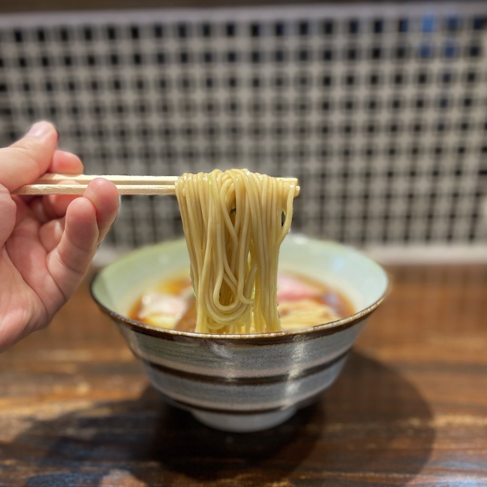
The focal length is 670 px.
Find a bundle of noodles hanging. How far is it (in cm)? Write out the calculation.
Pixel: (234, 246)
Opposite edges: (233, 169), (237, 332)
Size in the image = √((237 - 233)² + (332 - 169)²) = 163 px
Real size ≈ 9.9 cm
Distance = focal length · real size / size in the image = 670 · 9.9 / 163 = 40.7 cm
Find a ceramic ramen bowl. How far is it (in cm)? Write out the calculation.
Pixel: (242, 360)
Opposite edges: (127, 341), (361, 329)
Size in the image = √((361 - 127)² + (341 - 329)²) = 234 px
Real size ≈ 14.0 cm
Distance = focal length · real size / size in the image = 670 · 14.0 / 234 = 40.1 cm
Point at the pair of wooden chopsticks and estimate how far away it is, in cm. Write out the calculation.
Pixel: (119, 182)
Opposite edges: (12, 193), (296, 182)
Size in the image = √((296 - 12)² + (193 - 182)²) = 284 px
Real size ≈ 16.9 cm
Distance = focal length · real size / size in the image = 670 · 16.9 / 284 = 39.9 cm
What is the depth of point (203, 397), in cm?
40.0
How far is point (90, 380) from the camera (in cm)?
50.5
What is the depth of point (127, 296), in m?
0.483
